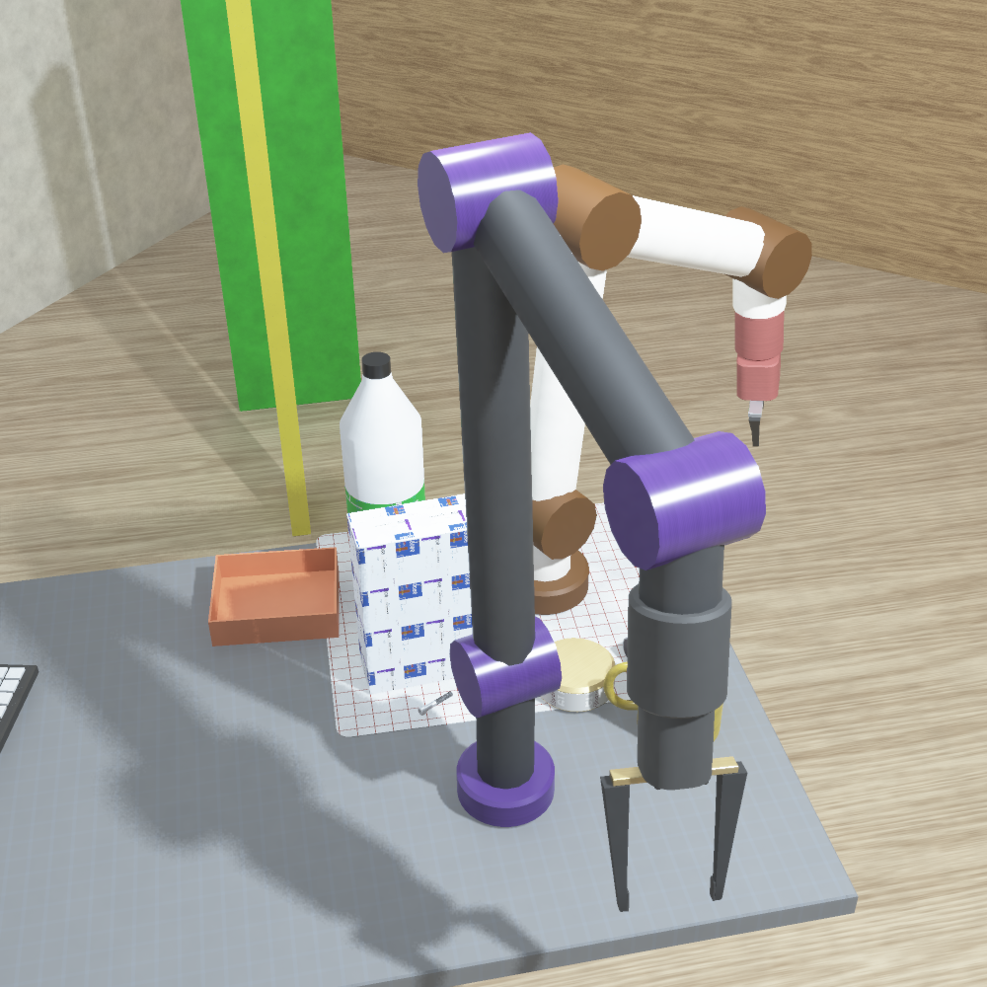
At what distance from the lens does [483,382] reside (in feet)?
3.369

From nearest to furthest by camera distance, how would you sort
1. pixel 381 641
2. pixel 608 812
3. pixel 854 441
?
pixel 608 812 → pixel 381 641 → pixel 854 441

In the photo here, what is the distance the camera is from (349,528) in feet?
4.418

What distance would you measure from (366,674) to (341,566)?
21.0cm

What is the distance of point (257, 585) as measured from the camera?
1.570 m

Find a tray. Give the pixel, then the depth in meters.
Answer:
(274, 596), 1.554 meters

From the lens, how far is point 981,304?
13.020 ft

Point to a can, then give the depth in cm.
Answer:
(580, 675), 139.7 cm

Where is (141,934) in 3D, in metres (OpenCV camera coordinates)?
(-0.314, 0.393, 1.188)

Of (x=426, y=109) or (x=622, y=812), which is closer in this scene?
(x=622, y=812)

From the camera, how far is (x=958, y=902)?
7.407ft

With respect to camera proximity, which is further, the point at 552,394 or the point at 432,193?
the point at 552,394

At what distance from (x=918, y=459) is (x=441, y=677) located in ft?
7.234

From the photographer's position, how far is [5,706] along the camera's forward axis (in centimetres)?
139.6

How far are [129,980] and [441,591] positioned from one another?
46.7 centimetres

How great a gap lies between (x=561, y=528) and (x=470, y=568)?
1.088 feet

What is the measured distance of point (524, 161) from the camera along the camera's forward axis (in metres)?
0.945

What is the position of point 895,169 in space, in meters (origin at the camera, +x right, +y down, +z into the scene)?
(1.196, -0.964, 3.959)

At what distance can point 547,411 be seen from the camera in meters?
1.402
